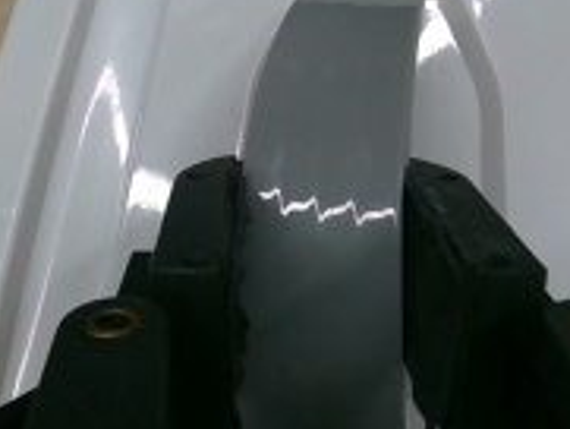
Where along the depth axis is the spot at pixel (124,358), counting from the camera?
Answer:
about 2.6 inches
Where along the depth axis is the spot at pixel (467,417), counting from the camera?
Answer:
about 3.2 inches
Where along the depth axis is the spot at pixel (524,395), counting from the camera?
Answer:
about 3.1 inches
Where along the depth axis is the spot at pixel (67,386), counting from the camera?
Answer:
about 2.4 inches
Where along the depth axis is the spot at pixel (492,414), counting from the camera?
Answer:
about 3.2 inches
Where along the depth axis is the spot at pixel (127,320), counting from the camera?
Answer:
about 2.9 inches
